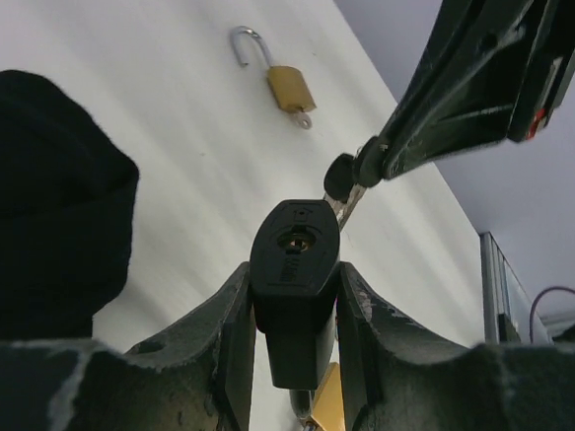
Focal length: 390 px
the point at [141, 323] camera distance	18.5 centimetres
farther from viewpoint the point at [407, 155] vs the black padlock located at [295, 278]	the point at [407, 155]
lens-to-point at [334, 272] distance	12.0 centimetres
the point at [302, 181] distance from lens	33.5 centimetres
